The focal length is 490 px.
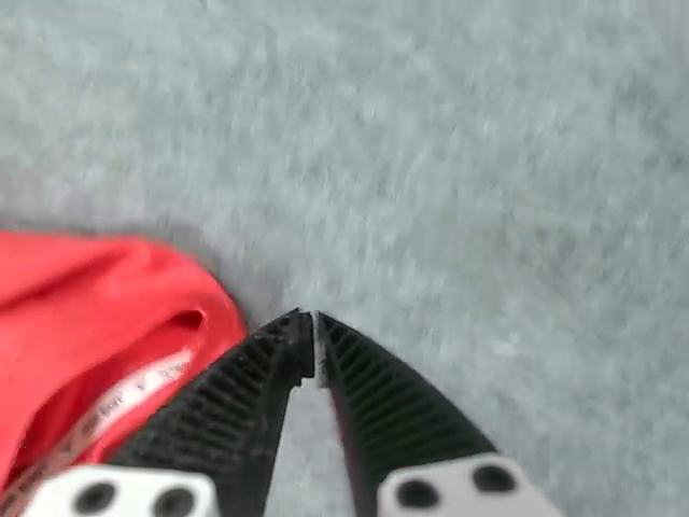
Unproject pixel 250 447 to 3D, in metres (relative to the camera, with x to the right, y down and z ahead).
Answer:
(-0.016, 0.035, 0.088)

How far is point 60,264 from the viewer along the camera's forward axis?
0.541 ft

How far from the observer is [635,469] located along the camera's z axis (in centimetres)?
21.1

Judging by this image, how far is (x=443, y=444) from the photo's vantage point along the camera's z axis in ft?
0.28

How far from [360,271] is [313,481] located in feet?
0.32

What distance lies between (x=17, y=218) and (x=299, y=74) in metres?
0.13

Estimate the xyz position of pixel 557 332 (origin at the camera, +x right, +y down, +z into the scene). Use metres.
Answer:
(0.089, 0.032, 0.200)

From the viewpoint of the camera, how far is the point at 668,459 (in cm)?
20.9

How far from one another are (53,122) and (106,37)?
3.9 centimetres

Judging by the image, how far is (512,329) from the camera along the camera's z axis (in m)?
0.20

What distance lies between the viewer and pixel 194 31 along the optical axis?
181 millimetres

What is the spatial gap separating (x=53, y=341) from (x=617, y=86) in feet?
0.72

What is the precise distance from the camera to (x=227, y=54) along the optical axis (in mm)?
182

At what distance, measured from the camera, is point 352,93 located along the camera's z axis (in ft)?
0.60

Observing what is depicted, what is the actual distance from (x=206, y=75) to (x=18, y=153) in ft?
0.27

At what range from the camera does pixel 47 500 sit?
72mm

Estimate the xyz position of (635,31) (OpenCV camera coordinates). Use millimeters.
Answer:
(107, -80, 176)
